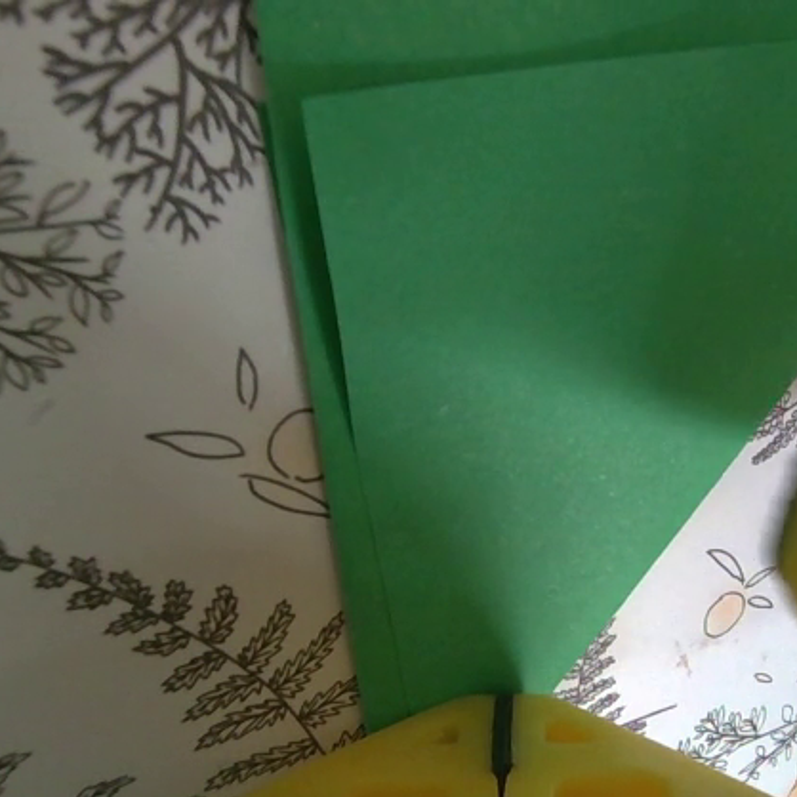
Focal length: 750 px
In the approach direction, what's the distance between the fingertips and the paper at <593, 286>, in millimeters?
8
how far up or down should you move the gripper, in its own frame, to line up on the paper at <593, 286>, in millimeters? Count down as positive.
-54
